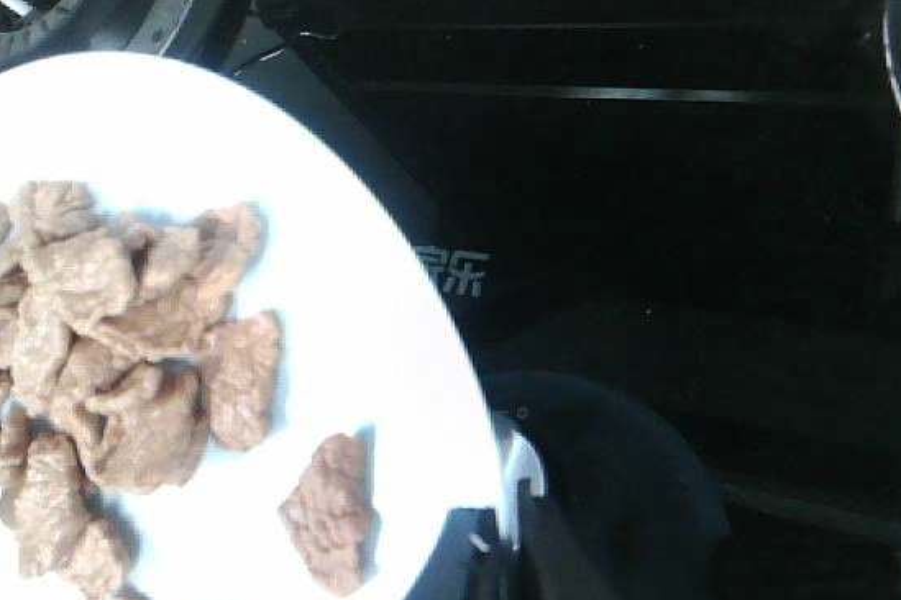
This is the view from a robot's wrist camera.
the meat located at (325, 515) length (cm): 2.3
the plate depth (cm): 12.9
